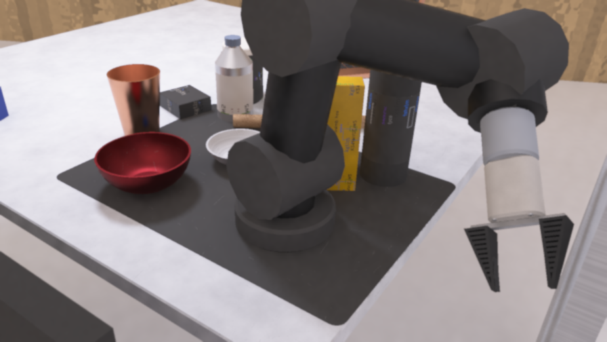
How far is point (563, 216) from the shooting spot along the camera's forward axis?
1.547 ft

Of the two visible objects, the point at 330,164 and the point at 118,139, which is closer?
the point at 330,164

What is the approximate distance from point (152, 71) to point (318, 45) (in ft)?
1.641

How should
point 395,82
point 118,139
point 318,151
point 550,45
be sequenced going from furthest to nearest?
1. point 118,139
2. point 395,82
3. point 318,151
4. point 550,45

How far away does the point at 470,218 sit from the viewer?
7.415 ft

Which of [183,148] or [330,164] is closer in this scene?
[330,164]

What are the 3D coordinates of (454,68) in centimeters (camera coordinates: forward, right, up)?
(54.5, 15.8, 10.7)

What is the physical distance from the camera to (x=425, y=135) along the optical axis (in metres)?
0.970

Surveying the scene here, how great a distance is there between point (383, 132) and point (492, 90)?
9.61 inches

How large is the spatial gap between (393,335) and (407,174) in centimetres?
101.2

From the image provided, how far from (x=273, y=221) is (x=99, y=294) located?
1362 millimetres

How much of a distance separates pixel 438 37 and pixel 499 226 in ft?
0.655

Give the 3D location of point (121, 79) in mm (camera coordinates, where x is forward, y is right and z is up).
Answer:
(909, -318, 160)

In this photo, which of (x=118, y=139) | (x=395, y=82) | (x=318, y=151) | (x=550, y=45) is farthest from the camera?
(x=118, y=139)

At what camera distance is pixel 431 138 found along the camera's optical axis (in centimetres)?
96.1

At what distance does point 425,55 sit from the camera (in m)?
0.536

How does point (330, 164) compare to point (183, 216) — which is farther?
point (183, 216)

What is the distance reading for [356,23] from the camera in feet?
1.703

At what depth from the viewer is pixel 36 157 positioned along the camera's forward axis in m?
0.851

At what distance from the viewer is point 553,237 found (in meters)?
0.478

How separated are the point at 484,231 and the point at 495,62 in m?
0.171

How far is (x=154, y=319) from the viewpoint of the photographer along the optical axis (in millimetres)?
1707

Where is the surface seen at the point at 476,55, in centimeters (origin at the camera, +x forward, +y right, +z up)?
(53.9, 17.9, 12.0)
